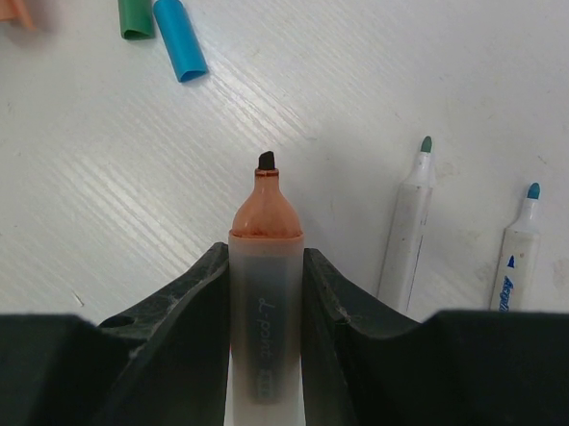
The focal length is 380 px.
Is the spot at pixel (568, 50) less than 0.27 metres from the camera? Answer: yes
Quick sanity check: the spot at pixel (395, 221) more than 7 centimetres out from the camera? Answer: yes
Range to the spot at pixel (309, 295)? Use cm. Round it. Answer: 10 centimetres
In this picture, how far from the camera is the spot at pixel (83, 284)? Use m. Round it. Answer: 0.17 metres
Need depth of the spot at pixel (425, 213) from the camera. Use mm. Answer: 157 millimetres
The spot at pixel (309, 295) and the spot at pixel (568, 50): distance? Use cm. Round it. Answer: 14 centimetres
